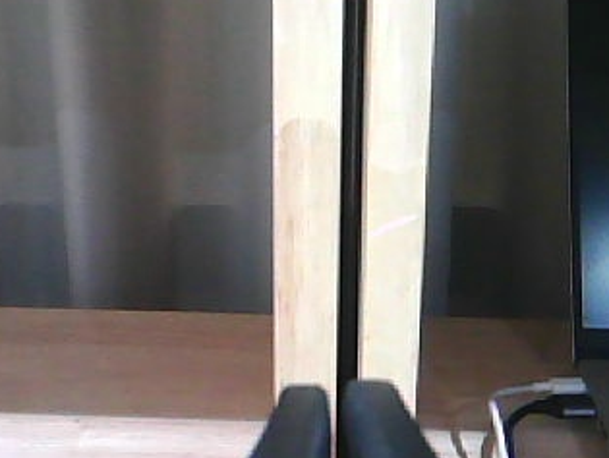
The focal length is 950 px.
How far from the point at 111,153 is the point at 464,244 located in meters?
0.255

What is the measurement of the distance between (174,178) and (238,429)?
0.235m

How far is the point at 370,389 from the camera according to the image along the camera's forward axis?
123 millimetres

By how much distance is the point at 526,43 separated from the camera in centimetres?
61.4

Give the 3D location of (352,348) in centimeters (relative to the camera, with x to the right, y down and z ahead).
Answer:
(1.4, 3.4, 27.3)

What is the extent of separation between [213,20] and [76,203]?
0.160 m

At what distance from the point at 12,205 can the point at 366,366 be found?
1.491 feet

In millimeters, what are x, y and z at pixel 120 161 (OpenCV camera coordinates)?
(-126, -46, 651)

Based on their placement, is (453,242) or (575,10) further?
(453,242)

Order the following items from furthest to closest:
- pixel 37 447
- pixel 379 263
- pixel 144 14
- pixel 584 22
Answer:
pixel 144 14 → pixel 584 22 → pixel 37 447 → pixel 379 263

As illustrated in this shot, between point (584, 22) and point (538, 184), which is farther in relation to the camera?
point (538, 184)

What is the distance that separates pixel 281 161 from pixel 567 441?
0.276 metres

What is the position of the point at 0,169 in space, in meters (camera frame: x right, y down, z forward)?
(-0.209, -0.041, 0.660)

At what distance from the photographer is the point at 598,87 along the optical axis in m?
0.531

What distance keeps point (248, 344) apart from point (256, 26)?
0.700ft

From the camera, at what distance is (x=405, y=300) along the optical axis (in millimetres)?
271

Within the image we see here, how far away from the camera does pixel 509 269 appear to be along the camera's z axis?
672 millimetres

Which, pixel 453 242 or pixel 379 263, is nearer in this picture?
pixel 379 263

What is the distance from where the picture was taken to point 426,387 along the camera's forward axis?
52.1 centimetres

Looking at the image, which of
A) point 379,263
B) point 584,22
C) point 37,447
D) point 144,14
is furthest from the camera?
point 144,14

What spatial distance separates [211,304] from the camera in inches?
26.51

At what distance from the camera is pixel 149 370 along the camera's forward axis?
0.522m

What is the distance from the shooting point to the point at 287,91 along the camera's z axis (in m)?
0.247
